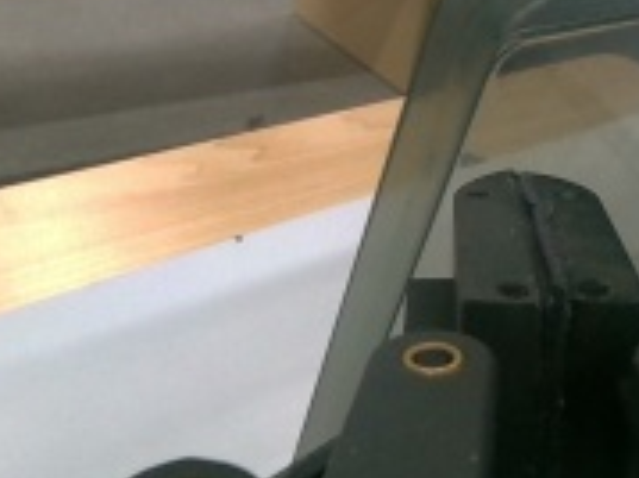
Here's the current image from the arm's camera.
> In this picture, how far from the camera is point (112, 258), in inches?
13.2 inches
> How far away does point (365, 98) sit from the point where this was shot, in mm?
1899 millimeters
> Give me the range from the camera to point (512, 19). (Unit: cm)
9.1 centimeters
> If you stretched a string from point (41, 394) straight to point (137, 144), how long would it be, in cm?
145.8 centimeters
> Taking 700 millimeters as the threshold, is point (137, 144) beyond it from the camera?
yep
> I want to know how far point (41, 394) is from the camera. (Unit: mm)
249 millimeters
